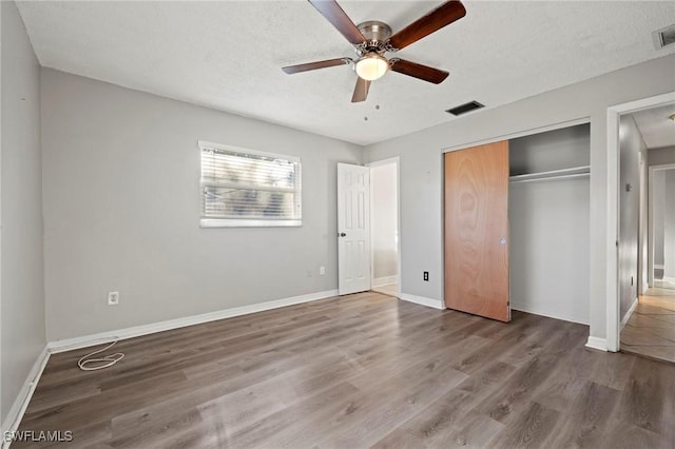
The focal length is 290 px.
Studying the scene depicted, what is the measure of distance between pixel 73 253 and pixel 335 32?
3.05 m

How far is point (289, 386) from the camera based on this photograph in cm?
209

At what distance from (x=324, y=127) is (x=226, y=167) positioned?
1.49 metres

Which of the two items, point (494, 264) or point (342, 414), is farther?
point (494, 264)

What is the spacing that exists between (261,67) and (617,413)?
358 cm

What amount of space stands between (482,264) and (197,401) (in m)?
3.34

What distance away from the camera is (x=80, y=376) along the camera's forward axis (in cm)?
222

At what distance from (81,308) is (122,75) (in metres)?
2.24

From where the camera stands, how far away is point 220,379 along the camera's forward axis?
2184mm

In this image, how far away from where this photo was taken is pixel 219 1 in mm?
1828

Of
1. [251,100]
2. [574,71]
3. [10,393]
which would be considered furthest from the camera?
[251,100]

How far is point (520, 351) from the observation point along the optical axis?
2.64 metres

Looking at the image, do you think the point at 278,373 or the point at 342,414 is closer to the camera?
the point at 342,414

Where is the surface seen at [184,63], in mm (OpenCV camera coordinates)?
(-1343, -1407, 2539)

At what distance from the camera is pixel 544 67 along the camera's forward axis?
260 cm

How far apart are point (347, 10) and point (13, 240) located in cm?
255

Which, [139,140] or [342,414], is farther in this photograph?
[139,140]

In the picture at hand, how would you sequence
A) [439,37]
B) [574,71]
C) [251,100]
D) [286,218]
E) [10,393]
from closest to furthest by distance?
[10,393] < [439,37] < [574,71] < [251,100] < [286,218]

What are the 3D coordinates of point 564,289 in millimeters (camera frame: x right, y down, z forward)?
(2753, 786, 3516)

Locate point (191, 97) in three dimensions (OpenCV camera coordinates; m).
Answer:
(-1.63, -1.42, 3.23)

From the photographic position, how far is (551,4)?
1859 mm

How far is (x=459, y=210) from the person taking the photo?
389 centimetres

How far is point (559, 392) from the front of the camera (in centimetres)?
199
